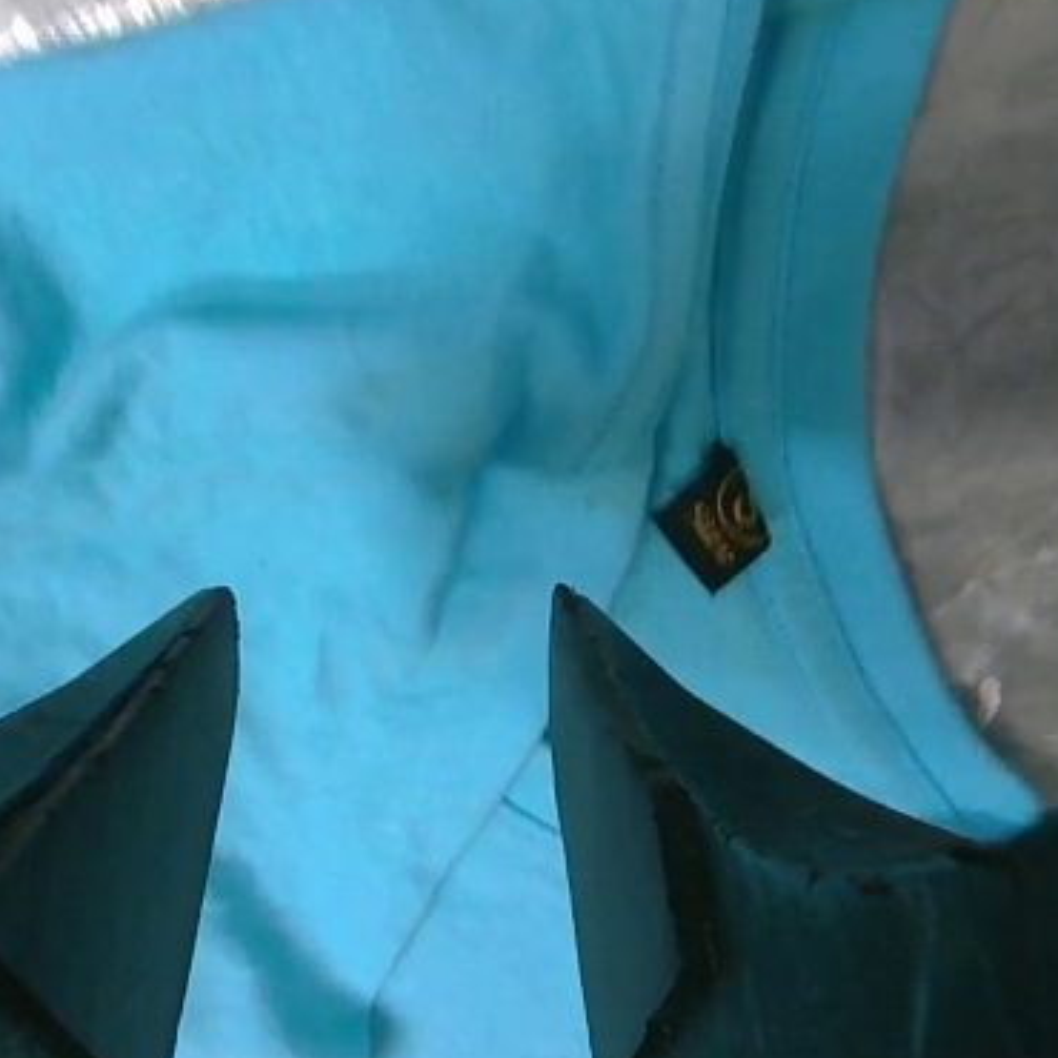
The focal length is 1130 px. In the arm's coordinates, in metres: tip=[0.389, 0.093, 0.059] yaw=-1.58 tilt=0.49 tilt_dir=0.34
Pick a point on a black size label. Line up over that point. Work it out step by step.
Black size label: pixel (713, 524)
Spot straight below the gripper: (448, 482)
Offset right in the image ≈ 0.043 m
Offset up in the image ≈ -0.001 m
Image right, in the arm's axes = (cos(yaw), sin(yaw)) = (cos(-1.58), sin(-1.58)) = (-0.009, -1.000)
Image up, in the arm's axes = (-sin(yaw), cos(yaw)) = (1.000, -0.009)
Move = offset right × image right + offset up × image up = 0.043 × (-0.009, -1.000) + (-0.001) × (1.000, -0.009) = (-0.001, -0.043) m
Target = tip + move = (0.389, 0.093) + (-0.001, -0.043) = (0.388, 0.050) m
Distance to move = √((-0.001)² + (-0.043)²) = 0.043 m
Lined up before moving (within 0.02 m)? 0.043 ≥ 0.02, so no
